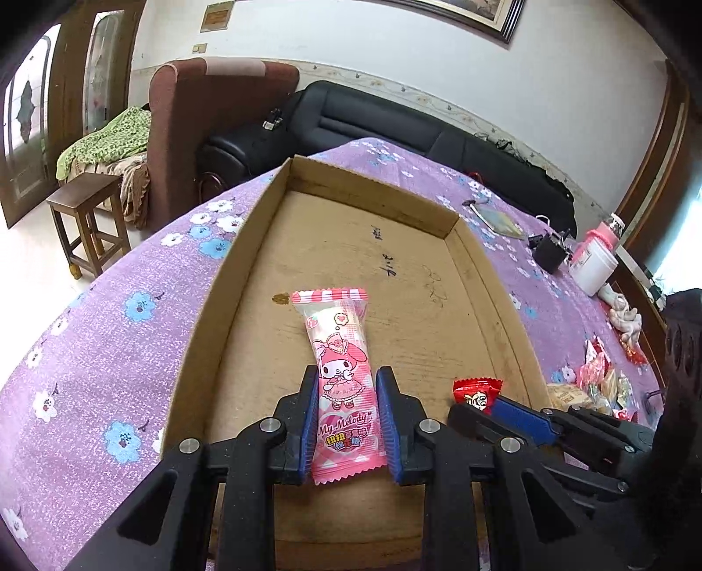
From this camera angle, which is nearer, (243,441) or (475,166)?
(243,441)

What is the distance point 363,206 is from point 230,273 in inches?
7.45

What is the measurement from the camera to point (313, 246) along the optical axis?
0.215 m

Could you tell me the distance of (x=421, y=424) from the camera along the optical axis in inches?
3.06

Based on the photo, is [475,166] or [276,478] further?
[475,166]

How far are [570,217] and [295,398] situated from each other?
184.6 cm

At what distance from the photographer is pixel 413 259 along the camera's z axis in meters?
0.248

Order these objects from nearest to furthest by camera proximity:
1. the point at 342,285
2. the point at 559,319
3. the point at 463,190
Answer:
the point at 342,285, the point at 559,319, the point at 463,190

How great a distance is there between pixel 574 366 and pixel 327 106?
5.189 feet

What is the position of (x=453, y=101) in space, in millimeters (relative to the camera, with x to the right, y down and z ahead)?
(637, -1201, 1187)

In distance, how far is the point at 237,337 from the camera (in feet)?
0.468

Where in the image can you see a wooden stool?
(88, 220)

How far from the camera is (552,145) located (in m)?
1.099

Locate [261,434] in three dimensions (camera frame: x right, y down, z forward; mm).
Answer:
(-26, 41, 73)

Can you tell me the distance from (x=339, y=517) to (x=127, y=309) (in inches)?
6.51

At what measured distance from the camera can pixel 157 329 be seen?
0.418 ft

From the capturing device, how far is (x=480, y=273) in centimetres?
24.0

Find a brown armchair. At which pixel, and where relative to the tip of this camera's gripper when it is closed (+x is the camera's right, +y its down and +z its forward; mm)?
(211, 128), offset (-630, -848, 815)

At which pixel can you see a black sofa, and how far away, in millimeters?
(395, 128), 1210 millimeters

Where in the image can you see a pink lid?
(603, 236)

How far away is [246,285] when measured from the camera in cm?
16.9
